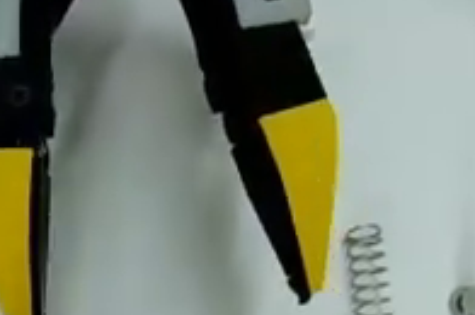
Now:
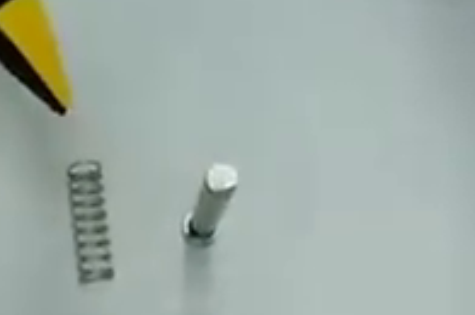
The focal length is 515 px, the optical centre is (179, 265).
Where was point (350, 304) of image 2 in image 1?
out of view
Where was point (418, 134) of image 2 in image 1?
out of view
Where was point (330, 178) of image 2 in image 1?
out of view
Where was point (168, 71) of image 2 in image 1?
[428, 139]
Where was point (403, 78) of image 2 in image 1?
out of view
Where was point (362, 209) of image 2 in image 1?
out of view
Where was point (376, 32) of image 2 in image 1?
out of view
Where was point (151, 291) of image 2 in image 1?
out of view
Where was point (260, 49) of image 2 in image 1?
out of view
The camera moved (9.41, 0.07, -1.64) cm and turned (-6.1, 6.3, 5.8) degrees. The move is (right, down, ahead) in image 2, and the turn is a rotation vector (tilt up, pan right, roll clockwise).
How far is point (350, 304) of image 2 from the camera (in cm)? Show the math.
In image 1: out of view, so can't triangulate
Depth ≈ 22.3 cm
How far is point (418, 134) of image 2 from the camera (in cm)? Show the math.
In image 1: out of view, so can't triangulate
Depth ≈ 24.9 cm
